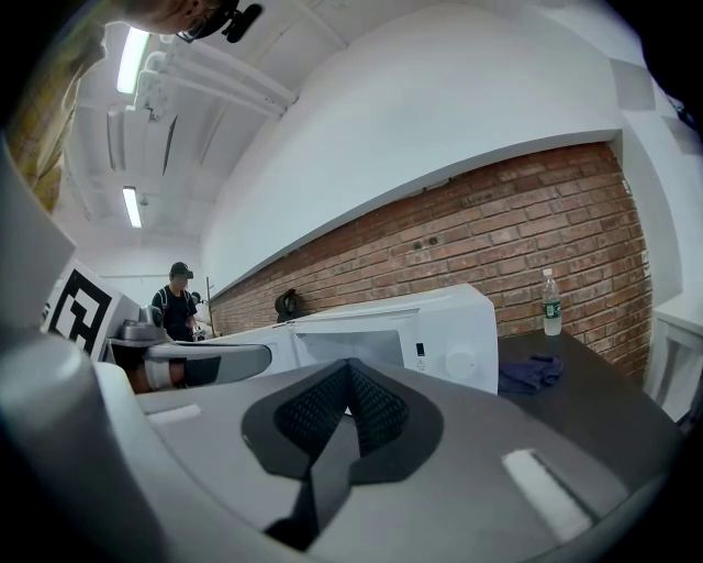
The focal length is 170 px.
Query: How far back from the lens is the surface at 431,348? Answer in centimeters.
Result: 20.4cm.
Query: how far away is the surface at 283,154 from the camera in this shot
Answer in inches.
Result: 42.5in.
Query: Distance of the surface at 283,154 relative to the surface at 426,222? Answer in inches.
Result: 47.6in.
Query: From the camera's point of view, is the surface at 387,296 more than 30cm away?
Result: Yes.
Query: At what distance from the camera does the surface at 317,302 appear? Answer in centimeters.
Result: 108.4cm.
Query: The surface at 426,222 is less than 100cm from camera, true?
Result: Yes.
